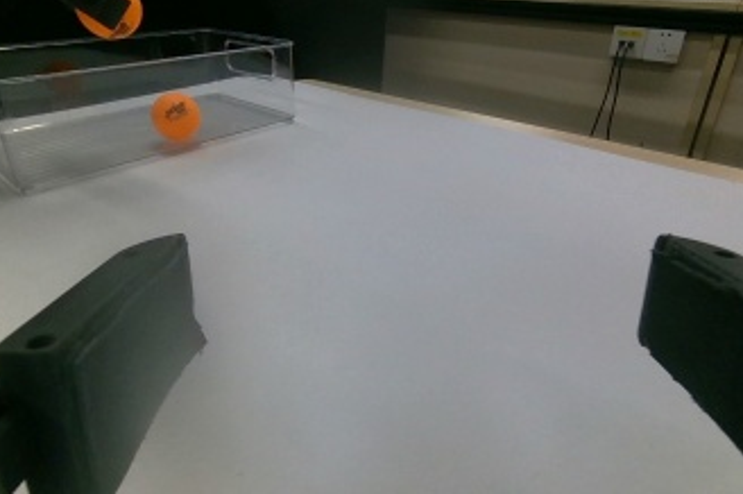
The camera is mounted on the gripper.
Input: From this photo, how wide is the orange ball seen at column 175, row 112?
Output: 3.8 cm
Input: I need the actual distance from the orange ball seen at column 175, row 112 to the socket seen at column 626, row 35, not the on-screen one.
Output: 131.9 cm
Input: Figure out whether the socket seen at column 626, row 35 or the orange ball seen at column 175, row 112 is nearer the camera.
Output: the orange ball
